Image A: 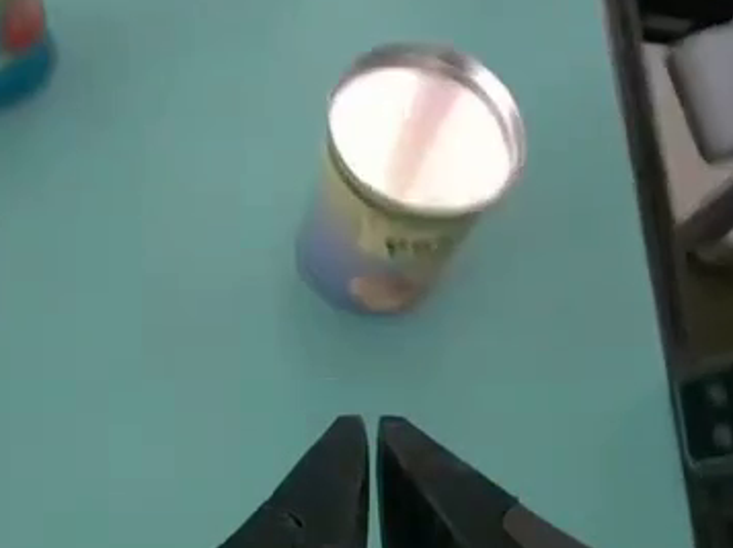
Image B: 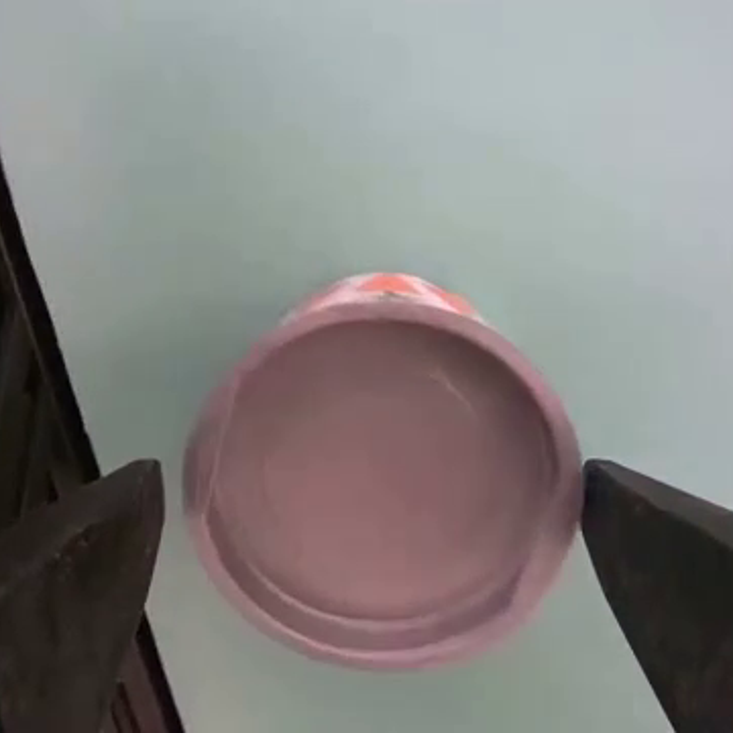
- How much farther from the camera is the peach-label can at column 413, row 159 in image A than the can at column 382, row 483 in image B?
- 0.108 metres
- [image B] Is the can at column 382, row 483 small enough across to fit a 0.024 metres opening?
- no
